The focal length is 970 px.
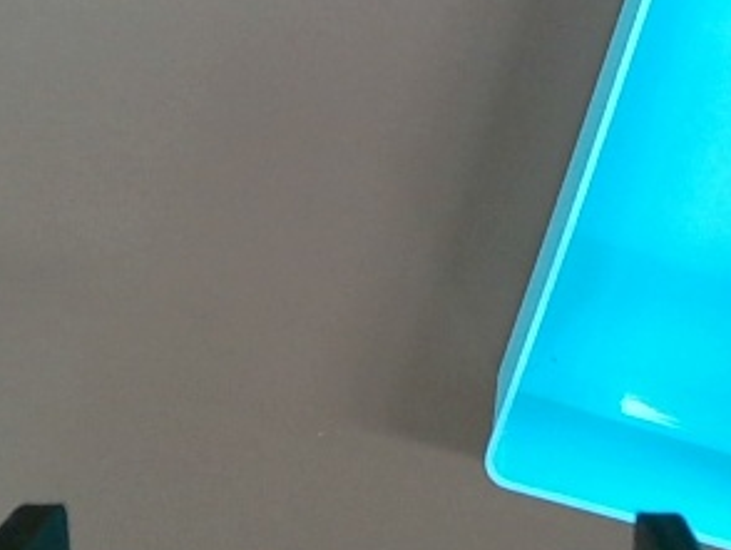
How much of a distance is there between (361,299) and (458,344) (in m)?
0.062

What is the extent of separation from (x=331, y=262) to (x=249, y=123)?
92 millimetres

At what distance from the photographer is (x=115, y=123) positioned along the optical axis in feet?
1.793

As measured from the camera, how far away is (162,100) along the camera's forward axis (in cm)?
54.1

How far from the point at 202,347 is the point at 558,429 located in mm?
211

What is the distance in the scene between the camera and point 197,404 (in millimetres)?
590

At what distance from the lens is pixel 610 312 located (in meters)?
0.550

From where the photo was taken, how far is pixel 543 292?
0.451m

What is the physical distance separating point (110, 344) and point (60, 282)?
4.7 centimetres

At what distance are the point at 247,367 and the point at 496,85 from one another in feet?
0.720

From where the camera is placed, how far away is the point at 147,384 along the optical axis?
1.933 ft

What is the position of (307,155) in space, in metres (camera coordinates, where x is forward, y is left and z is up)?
(0.542, 0.032, 0.068)

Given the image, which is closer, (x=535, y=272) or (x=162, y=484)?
(x=535, y=272)

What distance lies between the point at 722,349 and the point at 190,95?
336mm

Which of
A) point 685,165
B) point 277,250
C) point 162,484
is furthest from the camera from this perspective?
point 162,484

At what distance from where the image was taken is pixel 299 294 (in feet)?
1.854

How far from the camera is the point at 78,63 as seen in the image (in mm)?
539

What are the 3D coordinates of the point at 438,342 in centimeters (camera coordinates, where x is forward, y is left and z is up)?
(56.6, -4.3, -3.8)

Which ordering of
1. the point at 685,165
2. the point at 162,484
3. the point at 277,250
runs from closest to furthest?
the point at 685,165
the point at 277,250
the point at 162,484

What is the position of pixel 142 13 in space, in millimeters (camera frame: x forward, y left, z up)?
(528, 123, 145)

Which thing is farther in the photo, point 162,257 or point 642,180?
point 162,257

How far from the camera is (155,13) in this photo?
1.729 feet

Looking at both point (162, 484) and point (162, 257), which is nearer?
point (162, 257)
